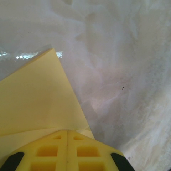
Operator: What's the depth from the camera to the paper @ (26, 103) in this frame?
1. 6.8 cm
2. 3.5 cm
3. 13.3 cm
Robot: 1
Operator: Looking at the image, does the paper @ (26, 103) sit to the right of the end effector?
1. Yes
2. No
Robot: 2
